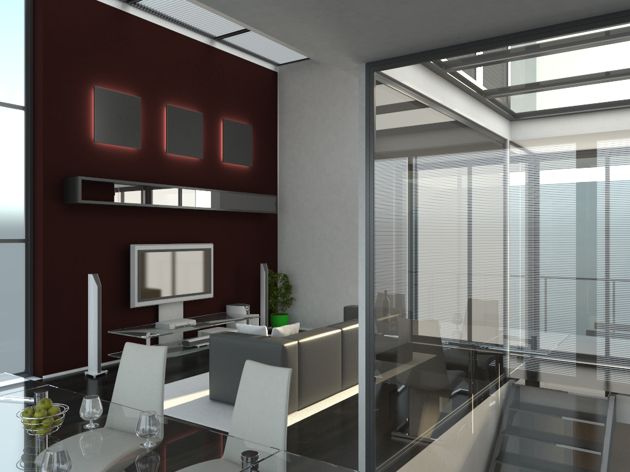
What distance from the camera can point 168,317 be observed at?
24.7 ft

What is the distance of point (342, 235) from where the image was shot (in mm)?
8871

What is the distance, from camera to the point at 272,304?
29.5 feet

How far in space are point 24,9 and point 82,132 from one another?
1460mm

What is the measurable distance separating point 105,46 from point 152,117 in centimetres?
104

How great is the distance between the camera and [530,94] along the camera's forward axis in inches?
114

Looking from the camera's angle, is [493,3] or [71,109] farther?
[71,109]

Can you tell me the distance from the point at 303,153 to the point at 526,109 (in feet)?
21.6

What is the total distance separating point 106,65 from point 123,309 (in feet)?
10.1

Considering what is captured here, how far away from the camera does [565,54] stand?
2.80m

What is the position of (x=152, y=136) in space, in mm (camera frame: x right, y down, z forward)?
(-2202, -1344, 7382)

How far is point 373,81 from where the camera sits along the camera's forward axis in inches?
135

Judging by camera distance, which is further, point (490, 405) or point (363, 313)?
point (363, 313)

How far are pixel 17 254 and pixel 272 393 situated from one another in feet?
15.5

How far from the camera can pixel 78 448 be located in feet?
7.29

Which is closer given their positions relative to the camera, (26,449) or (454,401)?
(26,449)

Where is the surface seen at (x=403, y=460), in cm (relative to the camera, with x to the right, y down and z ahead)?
(54, 136, 331)

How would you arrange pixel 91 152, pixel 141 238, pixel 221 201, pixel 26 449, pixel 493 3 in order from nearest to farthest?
pixel 26 449
pixel 493 3
pixel 91 152
pixel 141 238
pixel 221 201

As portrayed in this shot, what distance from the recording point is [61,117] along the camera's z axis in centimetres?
631

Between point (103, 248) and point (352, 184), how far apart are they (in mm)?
3930

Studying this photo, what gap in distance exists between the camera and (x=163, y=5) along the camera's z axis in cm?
715

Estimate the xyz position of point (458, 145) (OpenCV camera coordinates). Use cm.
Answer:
(82, -52, 312)

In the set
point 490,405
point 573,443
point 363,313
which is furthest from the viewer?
point 363,313
